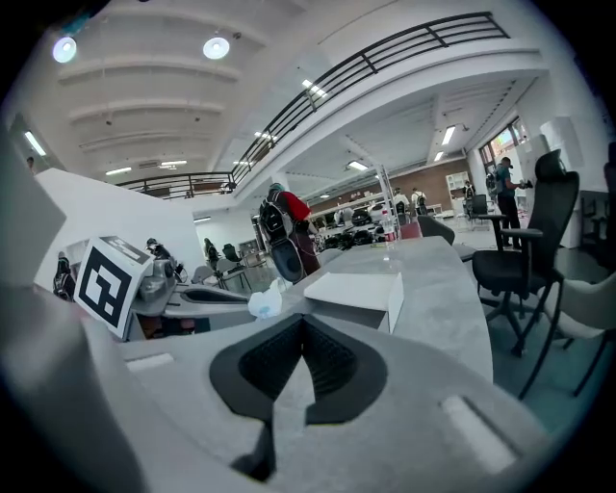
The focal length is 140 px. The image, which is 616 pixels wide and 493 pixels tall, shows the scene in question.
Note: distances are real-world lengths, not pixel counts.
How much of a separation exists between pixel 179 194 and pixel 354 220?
5230 millimetres

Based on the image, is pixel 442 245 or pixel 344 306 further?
pixel 442 245

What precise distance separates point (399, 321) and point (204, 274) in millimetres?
3115

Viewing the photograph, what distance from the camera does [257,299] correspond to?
160 millimetres

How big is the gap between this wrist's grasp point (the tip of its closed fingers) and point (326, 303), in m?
0.333

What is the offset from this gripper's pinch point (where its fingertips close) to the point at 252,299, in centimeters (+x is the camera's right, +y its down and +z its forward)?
(-5.6, 1.4, 5.2)

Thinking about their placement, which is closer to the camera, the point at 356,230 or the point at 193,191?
the point at 356,230

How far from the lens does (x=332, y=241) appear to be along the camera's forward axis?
9.281 ft

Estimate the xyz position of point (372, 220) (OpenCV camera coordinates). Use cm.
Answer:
(104.5, -36.0, 215.0)

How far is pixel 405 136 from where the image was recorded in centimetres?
271.1

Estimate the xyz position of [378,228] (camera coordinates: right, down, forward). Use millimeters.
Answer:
(1163, -229, 2189)

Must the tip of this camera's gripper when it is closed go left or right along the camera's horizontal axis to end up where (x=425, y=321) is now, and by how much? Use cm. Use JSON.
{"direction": "right", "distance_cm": 27.6}

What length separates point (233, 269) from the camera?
3178 mm

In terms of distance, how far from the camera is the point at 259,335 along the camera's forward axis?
6.7cm

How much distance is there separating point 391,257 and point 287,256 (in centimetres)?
96.9

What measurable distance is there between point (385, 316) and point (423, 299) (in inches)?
7.04

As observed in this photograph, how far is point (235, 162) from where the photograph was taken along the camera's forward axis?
14.561 ft

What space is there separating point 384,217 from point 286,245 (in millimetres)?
908

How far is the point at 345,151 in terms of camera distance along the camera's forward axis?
10.705ft

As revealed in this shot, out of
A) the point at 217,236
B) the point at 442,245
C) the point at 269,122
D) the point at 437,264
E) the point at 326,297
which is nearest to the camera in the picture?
the point at 326,297

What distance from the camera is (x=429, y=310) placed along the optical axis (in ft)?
0.891

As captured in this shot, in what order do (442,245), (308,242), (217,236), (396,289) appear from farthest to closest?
(217,236)
(308,242)
(442,245)
(396,289)

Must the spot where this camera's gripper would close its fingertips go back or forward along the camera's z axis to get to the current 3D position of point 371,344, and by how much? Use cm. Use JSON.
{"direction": "back", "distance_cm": 5.1}

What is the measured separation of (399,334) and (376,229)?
2.209 metres

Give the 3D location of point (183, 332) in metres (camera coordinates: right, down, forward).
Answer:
(-0.124, 0.091, 0.106)

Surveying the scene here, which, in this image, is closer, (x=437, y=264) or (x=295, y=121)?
(x=437, y=264)

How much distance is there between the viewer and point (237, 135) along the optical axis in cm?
347.4
